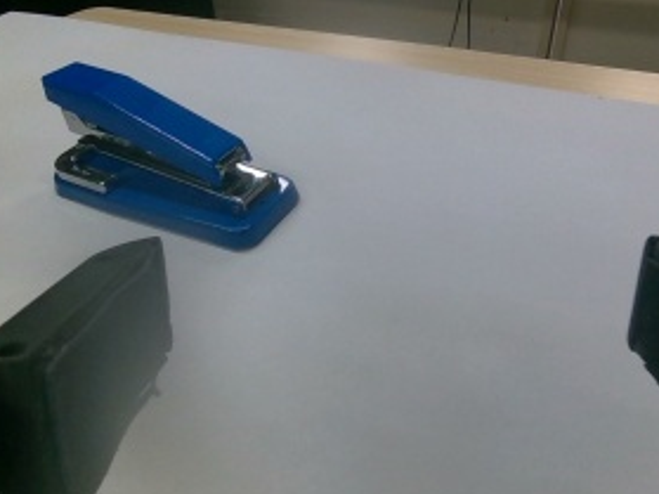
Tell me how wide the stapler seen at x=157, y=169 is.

Looks like 0.059 metres.

